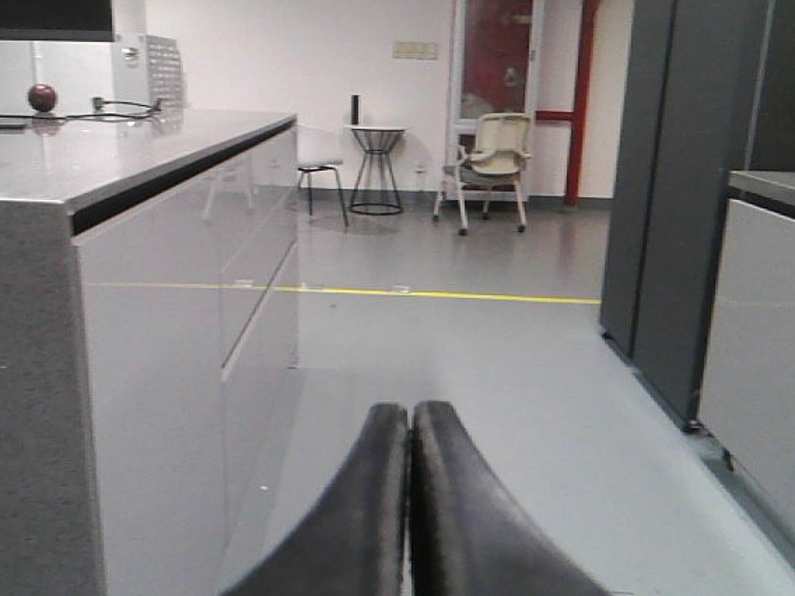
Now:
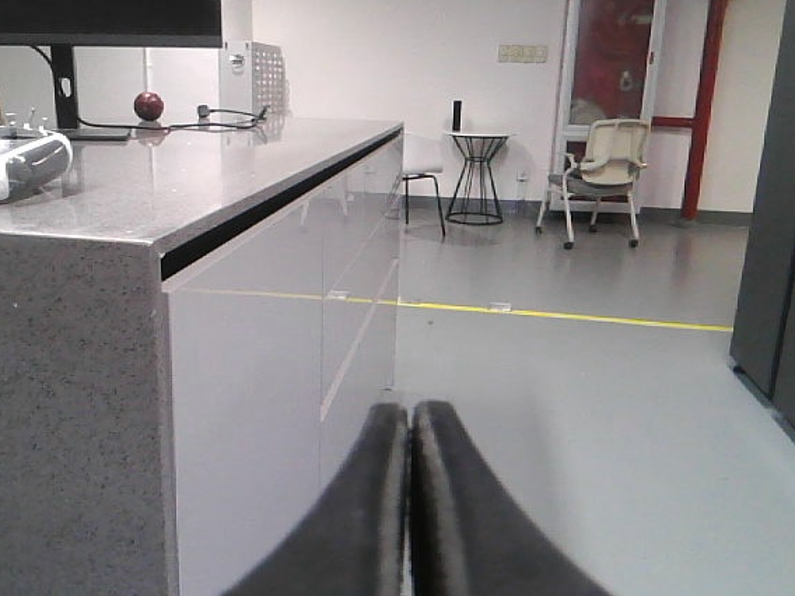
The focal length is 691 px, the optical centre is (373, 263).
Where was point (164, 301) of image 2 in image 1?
[75, 254]
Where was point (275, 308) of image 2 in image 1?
[173, 273]
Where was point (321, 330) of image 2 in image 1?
[219, 300]
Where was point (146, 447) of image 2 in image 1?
[61, 380]
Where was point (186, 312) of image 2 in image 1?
[93, 266]
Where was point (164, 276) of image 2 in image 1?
[73, 233]
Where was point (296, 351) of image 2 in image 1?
[195, 315]
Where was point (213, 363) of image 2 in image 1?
[118, 313]
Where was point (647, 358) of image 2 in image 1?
[529, 330]
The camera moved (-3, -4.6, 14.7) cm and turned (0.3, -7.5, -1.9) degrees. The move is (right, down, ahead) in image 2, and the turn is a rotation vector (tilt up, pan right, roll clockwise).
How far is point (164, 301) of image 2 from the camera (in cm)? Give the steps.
In image 1: (75, 254)
Lens distortion: small
Corrected for the turn = (75, 254) rotated by (-0.3, 7.5, 1.9) degrees = (177, 250)
Shift in y = 250 − 301 = -51 px
Pixels from centre = 250 − 263 = -13 px
Depth = (focal length × move down − pixels from centre × move ahead) / shift = (691 × (-4.6) − (-13) × 14.7) / (-51) = (-3178.6 − (-191.1)) / (-51) = -2987.5 / (-51) = 58.6 cm
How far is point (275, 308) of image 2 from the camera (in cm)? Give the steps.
In image 1: (173, 273)
Lens distortion: small
Corrected for the turn = (173, 273) rotated by (-0.3, 7.5, 1.9) degrees = (268, 271)
Shift in y = 271 − 308 = -37 px
Pixels from centre = 271 − 263 = 8 px
Depth = (focal length × move down − pixels from centre × move ahead) / shift = (691 × (-4.6) − 8 × 14.7) / (-37) = (-3178.6 − 117.6) / (-37) = -3296.2 / (-37) = 89.1 cm
